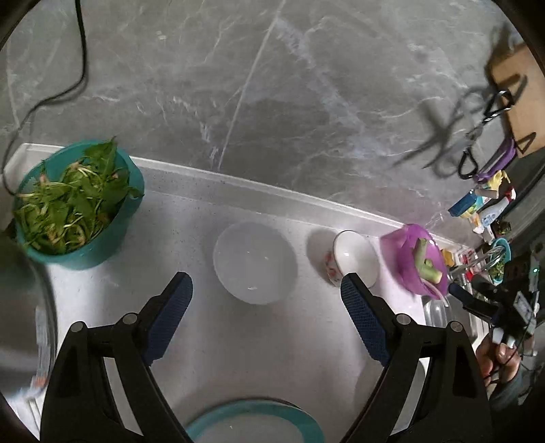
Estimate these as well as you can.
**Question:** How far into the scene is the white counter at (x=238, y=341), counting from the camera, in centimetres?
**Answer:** 24.3 centimetres

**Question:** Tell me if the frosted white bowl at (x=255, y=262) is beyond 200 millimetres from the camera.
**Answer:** Yep

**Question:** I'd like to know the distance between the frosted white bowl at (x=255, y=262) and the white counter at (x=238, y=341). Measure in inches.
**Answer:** 4.8 inches

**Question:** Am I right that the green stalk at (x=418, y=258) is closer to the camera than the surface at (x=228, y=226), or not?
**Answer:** Nope

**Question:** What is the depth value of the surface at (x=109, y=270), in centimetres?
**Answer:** 20.9 centimetres

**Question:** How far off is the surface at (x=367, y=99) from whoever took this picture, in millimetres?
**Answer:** 223 millimetres

